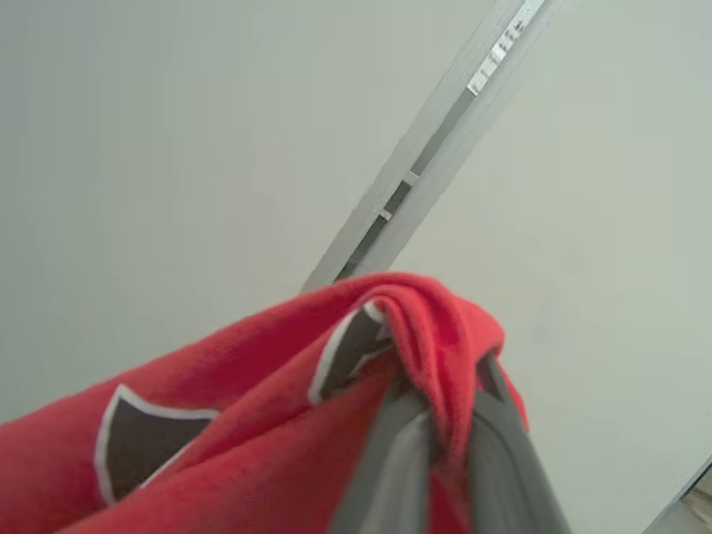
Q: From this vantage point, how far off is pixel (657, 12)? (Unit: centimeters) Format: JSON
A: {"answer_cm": 59.8}
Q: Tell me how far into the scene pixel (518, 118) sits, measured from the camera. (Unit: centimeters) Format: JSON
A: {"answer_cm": 62.4}
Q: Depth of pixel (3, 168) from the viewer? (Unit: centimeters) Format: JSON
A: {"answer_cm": 54.9}
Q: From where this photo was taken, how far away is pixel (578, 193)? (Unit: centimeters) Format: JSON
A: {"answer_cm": 67.7}
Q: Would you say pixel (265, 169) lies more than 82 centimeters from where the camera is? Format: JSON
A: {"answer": false}
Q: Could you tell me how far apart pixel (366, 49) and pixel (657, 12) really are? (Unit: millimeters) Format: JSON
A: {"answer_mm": 417}
